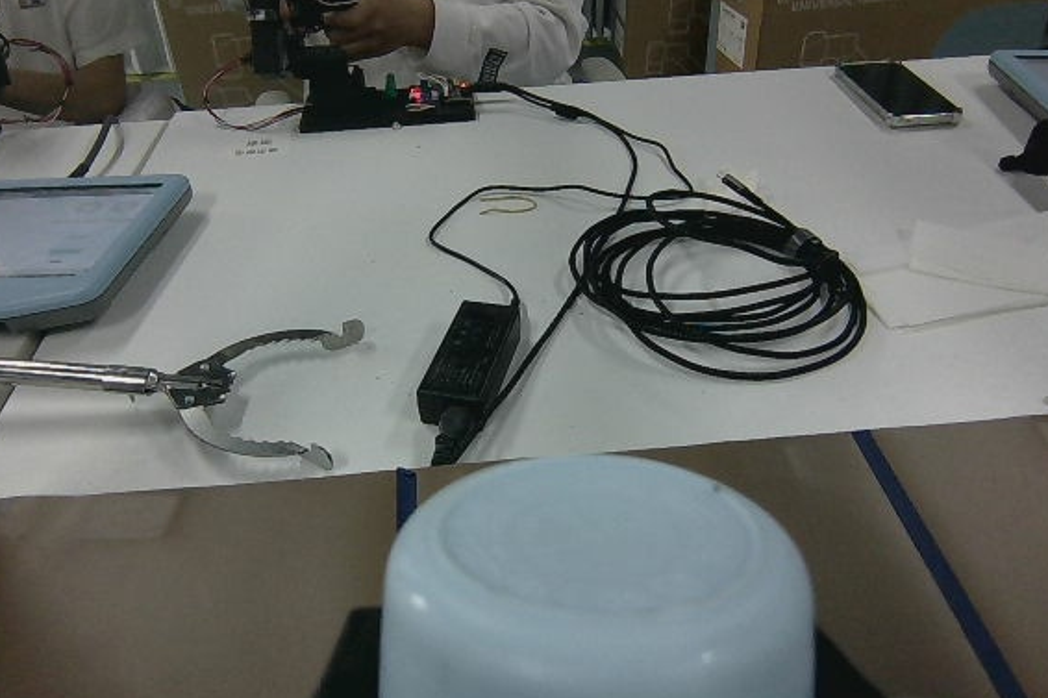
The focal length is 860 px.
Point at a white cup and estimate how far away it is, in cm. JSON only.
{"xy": [597, 619], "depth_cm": 10.1}
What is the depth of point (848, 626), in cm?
36.5
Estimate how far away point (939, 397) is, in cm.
58.2
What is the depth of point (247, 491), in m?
0.439
